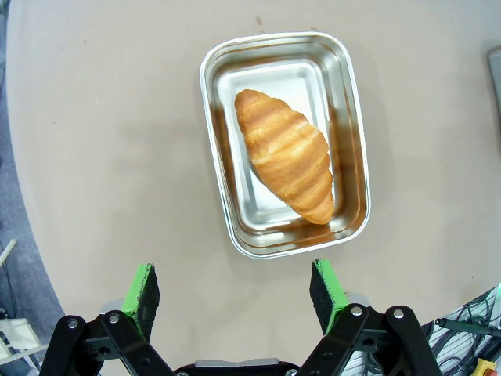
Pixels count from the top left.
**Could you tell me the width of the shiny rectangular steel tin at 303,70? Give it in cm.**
Something like 14.0 centimeters.

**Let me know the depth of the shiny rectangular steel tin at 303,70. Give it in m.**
Estimated at 0.267 meters.

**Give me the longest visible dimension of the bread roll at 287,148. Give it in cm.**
14.4 centimeters.

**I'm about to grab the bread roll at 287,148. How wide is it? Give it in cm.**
Best guess: 7.0 centimeters.

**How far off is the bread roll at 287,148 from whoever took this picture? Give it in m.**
Roughly 0.250 meters from the viewpoint.

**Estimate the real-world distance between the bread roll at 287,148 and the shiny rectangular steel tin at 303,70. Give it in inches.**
Close to 3.5 inches.

